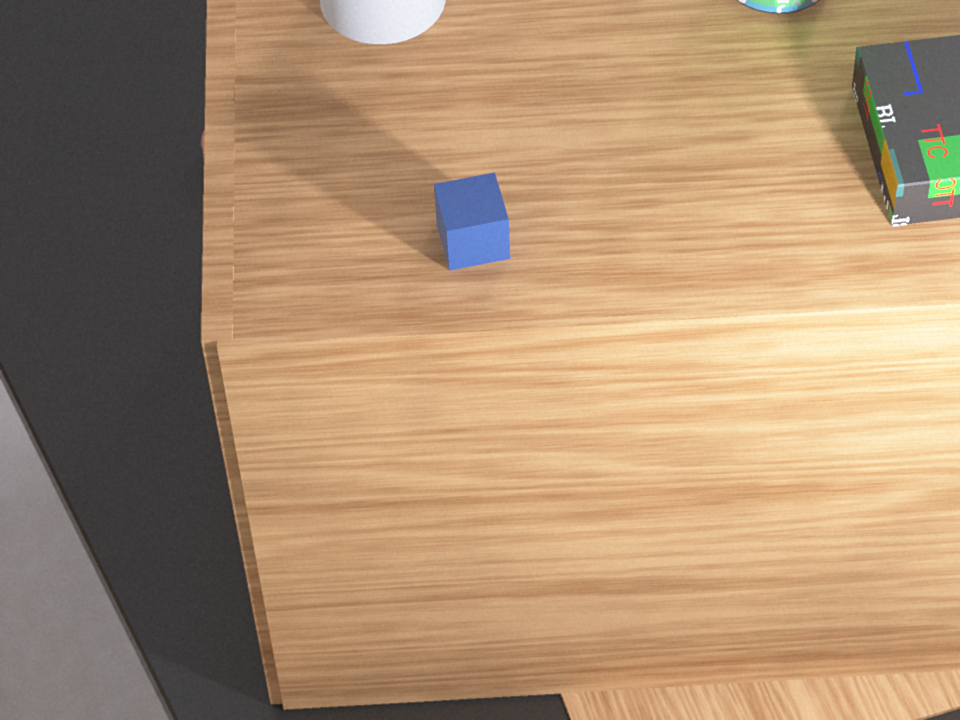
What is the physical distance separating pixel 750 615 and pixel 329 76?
351 millimetres

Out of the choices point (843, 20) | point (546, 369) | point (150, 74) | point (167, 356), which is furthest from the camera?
point (150, 74)

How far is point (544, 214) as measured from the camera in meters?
1.208

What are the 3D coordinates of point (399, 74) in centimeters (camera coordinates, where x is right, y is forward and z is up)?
(-3.7, 126.0, 13.3)

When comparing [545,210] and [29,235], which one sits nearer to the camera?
[545,210]

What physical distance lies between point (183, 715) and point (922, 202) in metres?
0.497

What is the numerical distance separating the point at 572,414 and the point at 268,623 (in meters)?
0.226

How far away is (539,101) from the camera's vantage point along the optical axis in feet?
4.093

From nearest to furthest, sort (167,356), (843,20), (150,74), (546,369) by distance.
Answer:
(546,369), (843,20), (167,356), (150,74)

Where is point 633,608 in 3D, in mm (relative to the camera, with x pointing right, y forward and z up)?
(77, 1361, -125)

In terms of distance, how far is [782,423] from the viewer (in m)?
1.236

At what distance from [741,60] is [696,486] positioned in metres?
0.200

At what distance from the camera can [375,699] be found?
1422mm

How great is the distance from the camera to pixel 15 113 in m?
1.686

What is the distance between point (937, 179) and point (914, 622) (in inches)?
11.78

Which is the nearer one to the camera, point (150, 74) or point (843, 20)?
point (843, 20)

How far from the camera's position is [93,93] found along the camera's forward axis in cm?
169.4

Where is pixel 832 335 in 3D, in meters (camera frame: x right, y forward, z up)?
(0.154, 1.184, 0.011)

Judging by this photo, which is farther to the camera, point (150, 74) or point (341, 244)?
point (150, 74)

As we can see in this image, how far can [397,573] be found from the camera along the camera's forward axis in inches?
52.11

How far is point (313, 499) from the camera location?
1268 millimetres

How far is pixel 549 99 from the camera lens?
1248 mm

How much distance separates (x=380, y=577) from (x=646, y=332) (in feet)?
0.742
